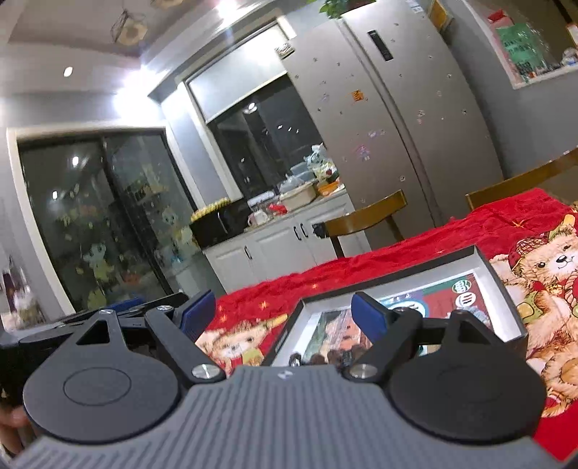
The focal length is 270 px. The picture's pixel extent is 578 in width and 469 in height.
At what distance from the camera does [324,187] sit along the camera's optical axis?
6.579 feet

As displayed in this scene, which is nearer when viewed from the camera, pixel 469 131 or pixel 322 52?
pixel 469 131

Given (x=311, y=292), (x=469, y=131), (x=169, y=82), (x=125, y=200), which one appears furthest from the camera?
(x=169, y=82)

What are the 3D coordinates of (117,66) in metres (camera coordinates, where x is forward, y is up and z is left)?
(1.640, 1.386, 1.435)

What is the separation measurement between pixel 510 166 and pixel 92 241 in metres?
2.630

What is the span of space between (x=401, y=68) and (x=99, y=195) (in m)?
2.135

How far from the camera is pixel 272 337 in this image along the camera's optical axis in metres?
0.477

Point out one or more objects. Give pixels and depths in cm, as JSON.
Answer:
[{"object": "box", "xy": [499, 286], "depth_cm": 24.3}]

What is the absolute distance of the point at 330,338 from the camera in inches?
14.89

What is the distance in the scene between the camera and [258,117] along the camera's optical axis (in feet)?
7.552

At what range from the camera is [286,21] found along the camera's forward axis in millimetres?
1867

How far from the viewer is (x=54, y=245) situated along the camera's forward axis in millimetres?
1192

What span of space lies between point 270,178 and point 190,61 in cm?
143.6

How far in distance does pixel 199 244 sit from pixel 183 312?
91.78 inches

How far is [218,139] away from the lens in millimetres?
2486

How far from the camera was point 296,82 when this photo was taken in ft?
4.392

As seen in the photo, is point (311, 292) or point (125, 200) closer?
point (311, 292)

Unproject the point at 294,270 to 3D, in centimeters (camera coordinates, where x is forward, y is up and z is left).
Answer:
(207.3, -31.8, -6.6)
